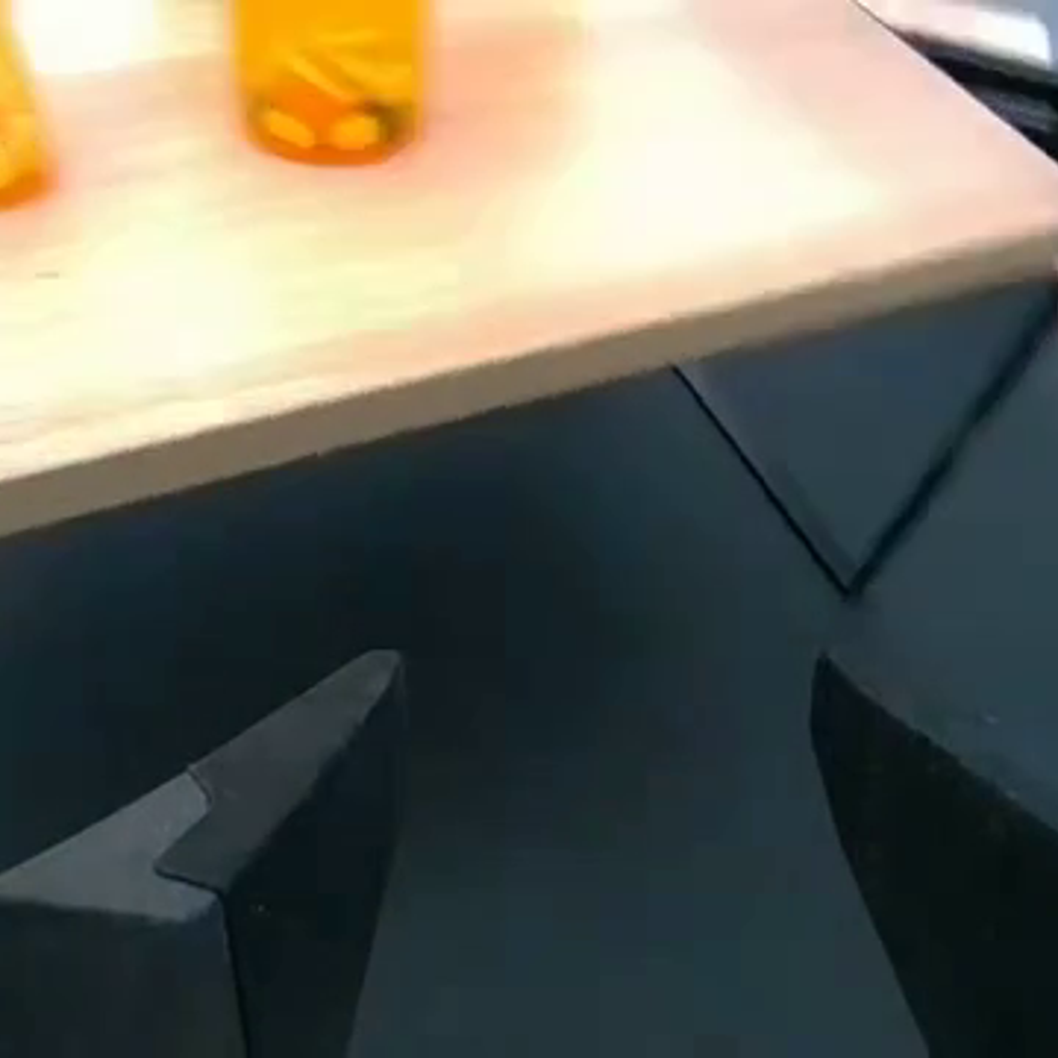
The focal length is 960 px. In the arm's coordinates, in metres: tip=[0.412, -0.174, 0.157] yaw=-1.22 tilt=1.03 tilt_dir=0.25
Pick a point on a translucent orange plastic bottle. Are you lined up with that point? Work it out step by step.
Translucent orange plastic bottle: pixel (333, 54)
Spot straight below the gripper: (456, 1016)
Error right in the picture ≈ -0.046 m
Error up in the picture ≈ 0.125 m
Picture right, in the arm's axes = (cos(yaw), sin(yaw)) = (cos(-1.22), sin(-1.22)) = (0.344, -0.939)
Picture up, in the arm's axes = (-sin(yaw), cos(yaw)) = (0.939, 0.344)
Move = error right * picture right + error up * picture up = -0.046 * (0.344, -0.939) + 0.125 * (0.939, 0.344) = (0.102, 0.086) m
Goal = tip + move = (0.412, -0.174) + (0.102, 0.086) = (0.514, -0.088) m
Length of the move = sqrt(0.102^2 + 0.086^2) = 0.133 m
Lined up (within 0.02 m)? 0.133 >= 0.02, so no
